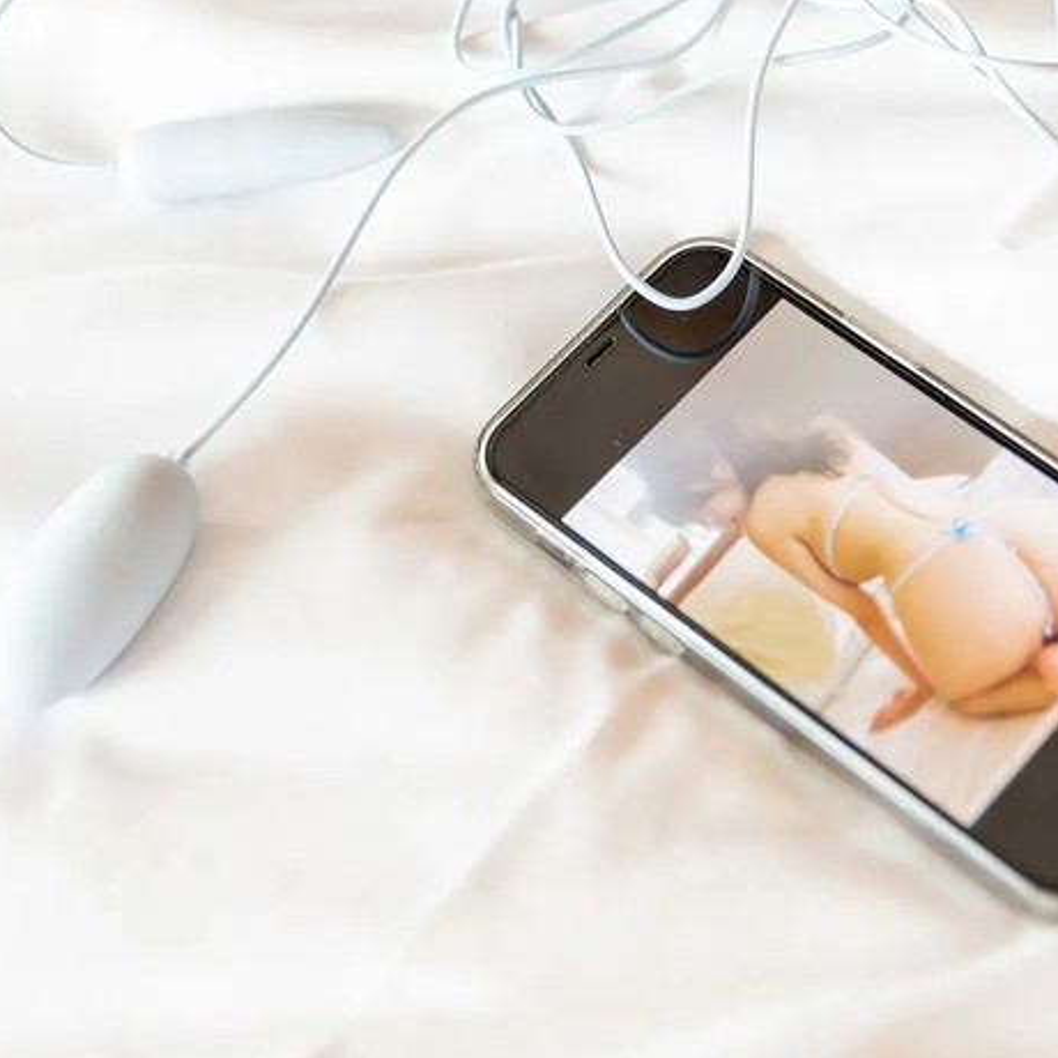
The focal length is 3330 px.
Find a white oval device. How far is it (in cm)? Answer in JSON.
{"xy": [251, 150], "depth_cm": 66.0}
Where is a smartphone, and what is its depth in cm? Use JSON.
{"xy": [891, 573], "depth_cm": 62.2}
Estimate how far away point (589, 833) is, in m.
0.59
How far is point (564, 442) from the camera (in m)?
0.64
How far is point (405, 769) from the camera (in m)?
0.60
